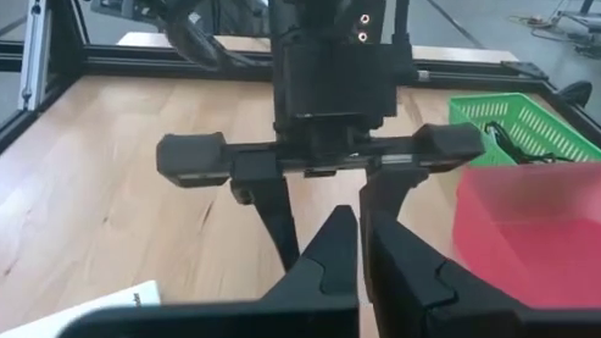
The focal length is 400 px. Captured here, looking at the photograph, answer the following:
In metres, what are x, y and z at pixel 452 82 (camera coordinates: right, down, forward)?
(0.243, -0.138, 0.613)

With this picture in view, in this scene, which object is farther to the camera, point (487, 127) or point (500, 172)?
point (487, 127)

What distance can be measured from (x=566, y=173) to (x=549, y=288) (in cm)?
11.0

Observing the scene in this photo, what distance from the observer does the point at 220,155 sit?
0.20 m

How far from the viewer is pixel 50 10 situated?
53.9cm

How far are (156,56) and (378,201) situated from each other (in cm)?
51.1

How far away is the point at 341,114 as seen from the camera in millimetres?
188

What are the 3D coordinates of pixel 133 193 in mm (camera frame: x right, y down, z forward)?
(-160, 23, 397)

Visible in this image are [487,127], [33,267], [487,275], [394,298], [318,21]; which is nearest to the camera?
[394,298]

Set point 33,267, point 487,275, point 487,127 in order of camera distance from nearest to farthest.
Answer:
1. point 487,275
2. point 33,267
3. point 487,127

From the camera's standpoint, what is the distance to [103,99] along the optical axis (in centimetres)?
54.4

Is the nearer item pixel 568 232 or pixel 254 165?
pixel 254 165

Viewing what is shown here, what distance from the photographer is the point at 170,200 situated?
390mm

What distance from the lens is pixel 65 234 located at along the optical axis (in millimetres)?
351

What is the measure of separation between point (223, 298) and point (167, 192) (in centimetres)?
14.0

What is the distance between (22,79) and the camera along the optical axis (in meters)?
0.52

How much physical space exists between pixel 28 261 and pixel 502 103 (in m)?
0.52

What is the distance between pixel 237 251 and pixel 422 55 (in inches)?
21.05

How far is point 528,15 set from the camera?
3615mm

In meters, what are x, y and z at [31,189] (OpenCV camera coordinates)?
(-0.254, 0.019, 0.396)

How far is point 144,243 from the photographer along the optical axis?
34.6cm

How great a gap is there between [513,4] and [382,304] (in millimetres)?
4706

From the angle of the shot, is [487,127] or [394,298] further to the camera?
[487,127]
